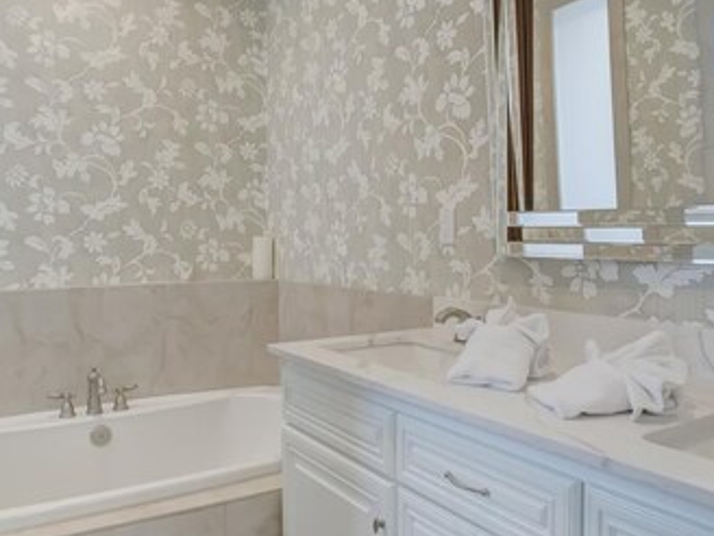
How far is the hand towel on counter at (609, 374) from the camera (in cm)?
106.0
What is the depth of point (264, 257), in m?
2.879
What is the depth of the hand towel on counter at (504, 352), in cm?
131.2
